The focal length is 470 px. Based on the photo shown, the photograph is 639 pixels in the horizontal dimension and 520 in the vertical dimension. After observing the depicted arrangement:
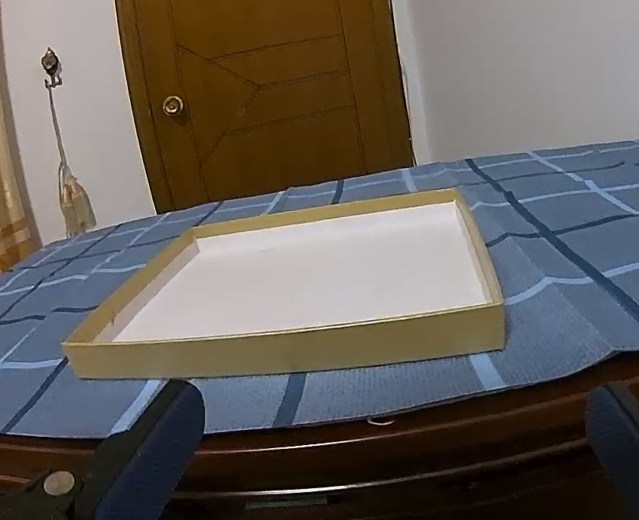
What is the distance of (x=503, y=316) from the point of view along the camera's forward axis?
0.24m

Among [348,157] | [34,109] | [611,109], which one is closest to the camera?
[611,109]

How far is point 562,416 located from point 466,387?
5.2cm

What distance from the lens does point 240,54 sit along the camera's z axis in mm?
1445

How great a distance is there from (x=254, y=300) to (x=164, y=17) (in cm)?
134.0

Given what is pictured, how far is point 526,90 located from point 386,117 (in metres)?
0.75

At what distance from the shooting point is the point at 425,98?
1504 mm

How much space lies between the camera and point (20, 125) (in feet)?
4.22

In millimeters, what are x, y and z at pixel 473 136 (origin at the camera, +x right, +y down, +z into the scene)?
(439, -360, 1267)

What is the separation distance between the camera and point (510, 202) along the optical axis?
0.47 metres

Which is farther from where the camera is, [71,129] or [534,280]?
[71,129]

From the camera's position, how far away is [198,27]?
1373mm

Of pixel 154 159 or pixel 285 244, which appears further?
pixel 154 159

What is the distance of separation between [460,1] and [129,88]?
1.06m

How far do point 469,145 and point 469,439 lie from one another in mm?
1235

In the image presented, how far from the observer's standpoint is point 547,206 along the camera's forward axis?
431 millimetres

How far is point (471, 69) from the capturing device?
116.8 cm

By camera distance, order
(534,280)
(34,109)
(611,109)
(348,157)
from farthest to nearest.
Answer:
(348,157)
(34,109)
(611,109)
(534,280)

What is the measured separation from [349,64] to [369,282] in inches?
54.69

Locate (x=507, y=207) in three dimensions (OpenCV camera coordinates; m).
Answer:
(0.193, -0.055, 0.452)

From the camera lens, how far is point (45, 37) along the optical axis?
1.22 meters

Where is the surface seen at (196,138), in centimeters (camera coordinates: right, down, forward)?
(-42.1, -40.0, 149.8)

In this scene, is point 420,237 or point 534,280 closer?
point 534,280
